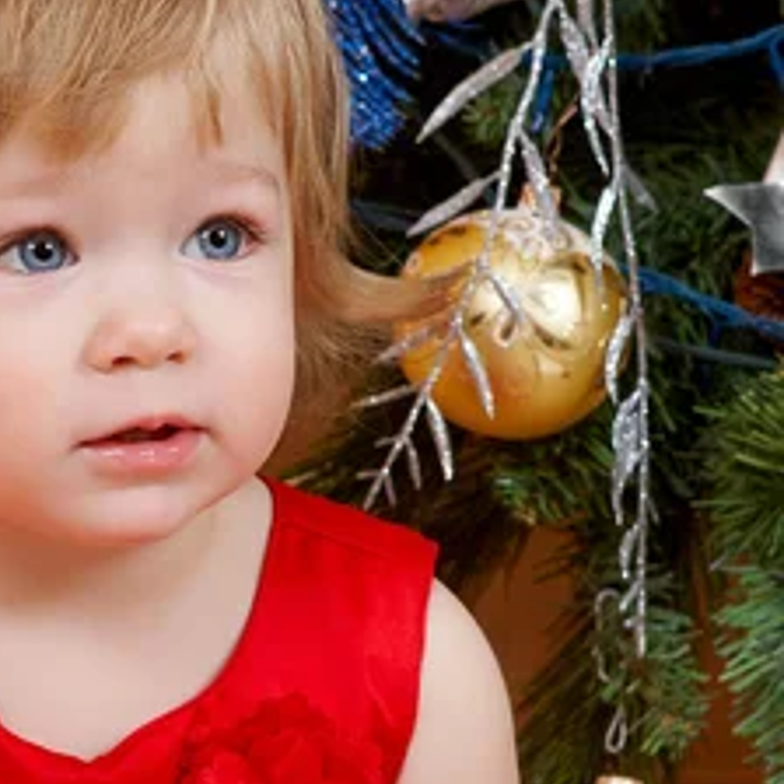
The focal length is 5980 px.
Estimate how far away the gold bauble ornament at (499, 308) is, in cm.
167.3
